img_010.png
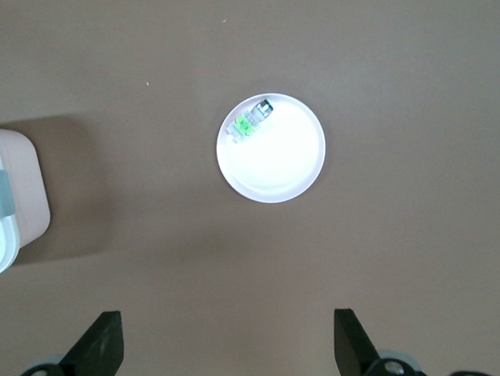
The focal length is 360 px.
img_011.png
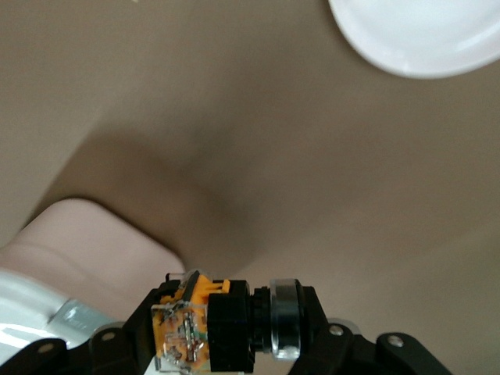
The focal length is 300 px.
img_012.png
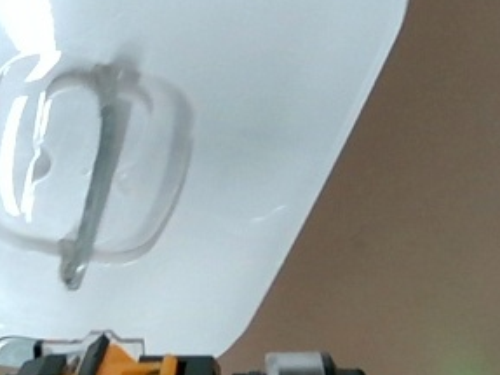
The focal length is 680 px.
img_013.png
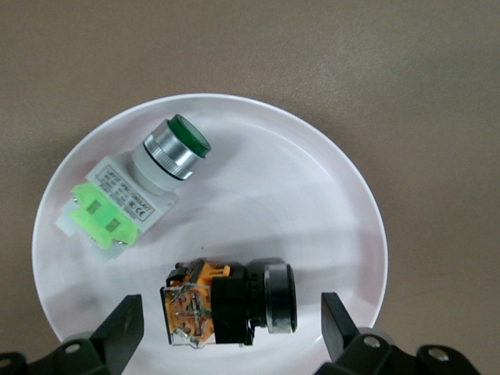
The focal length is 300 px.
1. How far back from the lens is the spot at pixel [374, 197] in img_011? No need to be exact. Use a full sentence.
The camera's distance to the spot at pixel [374, 197] in img_011 comes out to 34 cm.
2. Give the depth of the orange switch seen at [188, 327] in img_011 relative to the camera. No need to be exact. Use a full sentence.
From where the picture was taken, the orange switch seen at [188, 327] in img_011 is about 13 cm away.
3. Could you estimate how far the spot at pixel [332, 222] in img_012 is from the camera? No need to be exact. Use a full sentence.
The spot at pixel [332, 222] in img_012 sits 58 cm from the camera.
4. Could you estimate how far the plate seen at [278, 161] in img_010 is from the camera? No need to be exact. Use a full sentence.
The depth of the plate seen at [278, 161] in img_010 is 63 cm.
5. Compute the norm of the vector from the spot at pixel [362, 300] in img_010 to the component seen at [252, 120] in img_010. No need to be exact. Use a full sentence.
distance from the spot at pixel [362, 300] in img_010 to the component seen at [252, 120] in img_010 is roughly 39 cm
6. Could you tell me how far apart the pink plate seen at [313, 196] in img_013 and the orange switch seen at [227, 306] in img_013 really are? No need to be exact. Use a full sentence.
The vector from the pink plate seen at [313, 196] in img_013 to the orange switch seen at [227, 306] in img_013 has a length of 7 cm.
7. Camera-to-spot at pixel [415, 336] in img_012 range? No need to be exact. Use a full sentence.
In camera coordinates, the spot at pixel [415, 336] in img_012 has a depth of 70 cm.
